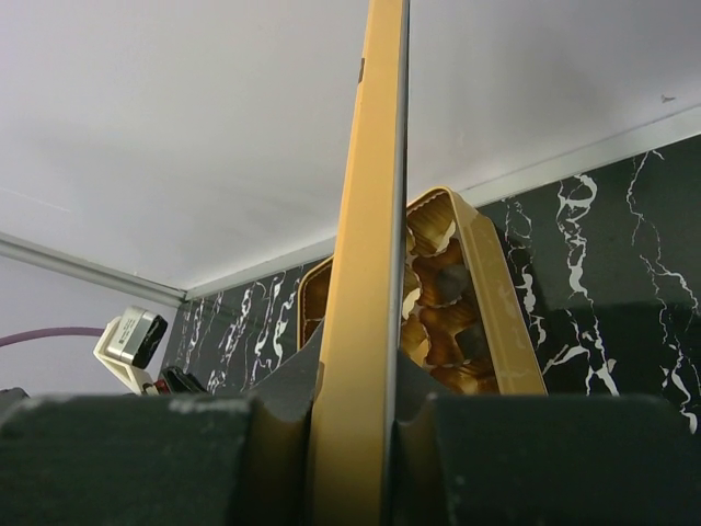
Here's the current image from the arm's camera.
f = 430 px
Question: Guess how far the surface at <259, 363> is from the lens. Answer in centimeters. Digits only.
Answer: 52.6

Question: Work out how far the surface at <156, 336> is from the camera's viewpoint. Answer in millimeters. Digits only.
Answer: 342

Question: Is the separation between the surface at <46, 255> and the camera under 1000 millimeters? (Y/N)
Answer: Y

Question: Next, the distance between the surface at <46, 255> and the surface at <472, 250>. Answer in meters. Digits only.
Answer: 0.742

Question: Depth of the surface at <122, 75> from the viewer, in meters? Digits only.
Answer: 0.321

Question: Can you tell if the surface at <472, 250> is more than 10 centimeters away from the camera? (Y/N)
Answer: Y

